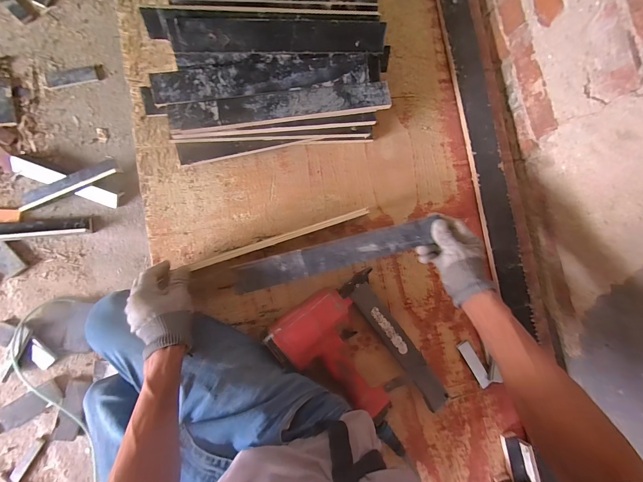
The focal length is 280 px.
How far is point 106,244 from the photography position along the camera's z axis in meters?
1.131

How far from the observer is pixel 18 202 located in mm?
1094

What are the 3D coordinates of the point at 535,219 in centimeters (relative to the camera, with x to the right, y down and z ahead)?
(51.4, -5.2, 67.8)

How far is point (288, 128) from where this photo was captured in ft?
1.725

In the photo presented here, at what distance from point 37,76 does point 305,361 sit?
5.163ft

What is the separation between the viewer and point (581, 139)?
0.546 metres

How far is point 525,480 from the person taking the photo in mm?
590

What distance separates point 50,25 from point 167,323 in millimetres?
1587

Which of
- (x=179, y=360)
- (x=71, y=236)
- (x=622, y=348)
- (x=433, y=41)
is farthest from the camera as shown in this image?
(x=71, y=236)

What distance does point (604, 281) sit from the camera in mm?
550

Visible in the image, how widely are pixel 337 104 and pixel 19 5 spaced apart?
1.599 metres

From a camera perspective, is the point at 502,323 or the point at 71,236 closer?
the point at 502,323

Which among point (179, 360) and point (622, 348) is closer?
point (179, 360)

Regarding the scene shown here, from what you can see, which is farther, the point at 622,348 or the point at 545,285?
the point at 545,285

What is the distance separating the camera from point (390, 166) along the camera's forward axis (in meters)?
0.609

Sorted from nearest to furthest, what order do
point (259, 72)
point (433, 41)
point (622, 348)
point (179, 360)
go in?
point (179, 360), point (259, 72), point (622, 348), point (433, 41)

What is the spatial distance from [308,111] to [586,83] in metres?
0.522

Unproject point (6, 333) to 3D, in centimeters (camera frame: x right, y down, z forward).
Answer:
(-115.1, 33.9, 102.8)

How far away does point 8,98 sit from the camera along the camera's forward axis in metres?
1.115

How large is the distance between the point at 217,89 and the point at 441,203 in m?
0.500

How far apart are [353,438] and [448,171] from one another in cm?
54.7

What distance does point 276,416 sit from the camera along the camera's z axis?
413mm

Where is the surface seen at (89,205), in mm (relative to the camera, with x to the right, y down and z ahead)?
(-923, -143, 1120)
